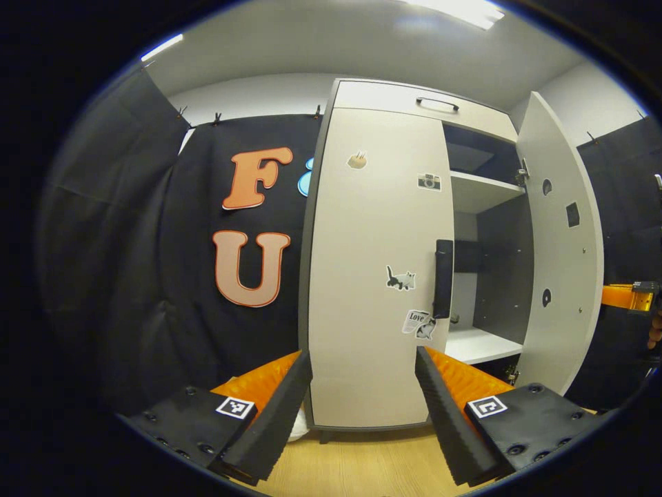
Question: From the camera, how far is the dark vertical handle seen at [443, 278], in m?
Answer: The depth is 0.317 m.

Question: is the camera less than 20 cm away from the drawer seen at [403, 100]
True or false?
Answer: False.

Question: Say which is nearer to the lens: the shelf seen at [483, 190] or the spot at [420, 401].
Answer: Should be the spot at [420, 401].

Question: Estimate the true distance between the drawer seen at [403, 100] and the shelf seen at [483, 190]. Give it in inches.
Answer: About 13.5 in, straight-line.

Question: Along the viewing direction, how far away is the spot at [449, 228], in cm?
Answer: Roughly 36.5 cm.

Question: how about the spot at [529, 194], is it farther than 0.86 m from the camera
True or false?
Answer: False.

